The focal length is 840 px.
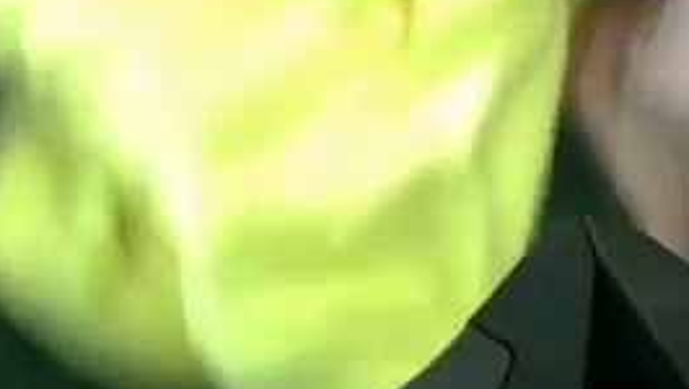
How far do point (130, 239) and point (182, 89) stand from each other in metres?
0.040

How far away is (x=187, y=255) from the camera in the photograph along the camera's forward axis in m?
0.192

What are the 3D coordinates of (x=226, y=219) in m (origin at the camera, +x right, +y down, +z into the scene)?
(-0.025, 0.005, 0.194)

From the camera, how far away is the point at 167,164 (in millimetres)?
197

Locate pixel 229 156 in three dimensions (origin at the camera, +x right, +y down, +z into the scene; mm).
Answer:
(-26, -9, 201)

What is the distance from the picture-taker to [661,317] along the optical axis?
72mm

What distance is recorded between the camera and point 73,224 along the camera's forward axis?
221 millimetres

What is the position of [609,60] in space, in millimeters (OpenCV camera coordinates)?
(104, -52, 314)

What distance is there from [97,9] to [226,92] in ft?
0.133

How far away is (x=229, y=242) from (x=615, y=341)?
0.122m

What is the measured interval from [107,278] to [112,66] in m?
0.052

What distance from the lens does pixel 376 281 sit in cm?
20.2

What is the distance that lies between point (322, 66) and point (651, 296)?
14.8cm

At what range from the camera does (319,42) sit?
21.5cm

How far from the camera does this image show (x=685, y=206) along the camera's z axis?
28.5 centimetres

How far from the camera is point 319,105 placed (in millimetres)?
212

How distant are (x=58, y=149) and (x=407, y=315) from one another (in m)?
0.097

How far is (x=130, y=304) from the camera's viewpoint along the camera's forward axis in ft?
0.713
